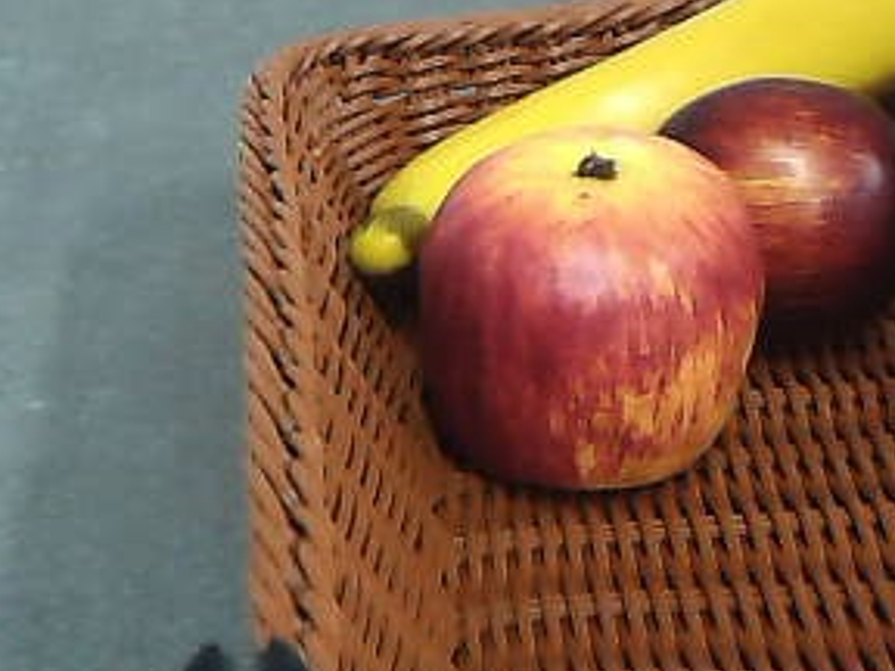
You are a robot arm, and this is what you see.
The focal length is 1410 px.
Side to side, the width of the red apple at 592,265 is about 6.6 cm.
